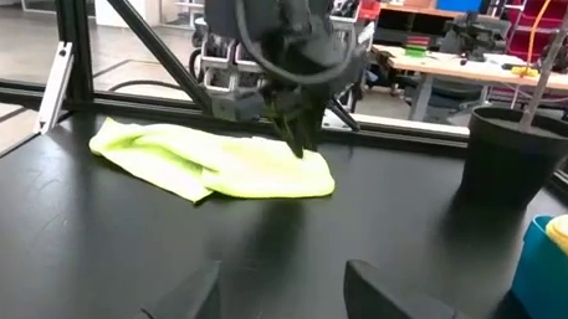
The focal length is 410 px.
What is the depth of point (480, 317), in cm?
31.9
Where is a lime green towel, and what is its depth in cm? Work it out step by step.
Position in the image: (190, 161)
Opposite edges: (91, 149), (333, 185)
Apparent size = sqrt((333 - 91)**2 + (185 - 149)**2) = 245 px
Real size ~ 30.5 cm
Depth = focal length * real size / apparent size = 410 * 30.5 / 245 = 51.0 cm
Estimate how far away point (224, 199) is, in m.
0.448
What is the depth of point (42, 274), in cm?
31.3
